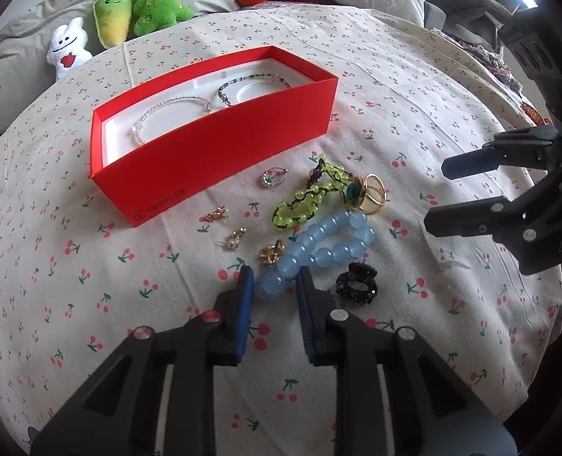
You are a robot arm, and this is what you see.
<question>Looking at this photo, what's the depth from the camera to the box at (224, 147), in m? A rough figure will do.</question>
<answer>0.13 m</answer>
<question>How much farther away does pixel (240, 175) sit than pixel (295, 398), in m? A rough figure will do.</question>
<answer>0.07 m</answer>
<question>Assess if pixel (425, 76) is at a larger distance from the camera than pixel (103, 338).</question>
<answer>yes</answer>
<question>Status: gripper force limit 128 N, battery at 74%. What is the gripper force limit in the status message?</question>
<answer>The gripper force limit is 128 N.</answer>
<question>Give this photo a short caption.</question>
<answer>Robot gripper reaching for jewelry</answer>
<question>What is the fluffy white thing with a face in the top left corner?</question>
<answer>It looks like a small plush toy.</answer>
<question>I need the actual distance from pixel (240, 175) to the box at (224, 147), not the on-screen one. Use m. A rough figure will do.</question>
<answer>0.03 m</answer>
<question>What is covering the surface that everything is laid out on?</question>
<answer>A white cloth with a small red and green print</answer>
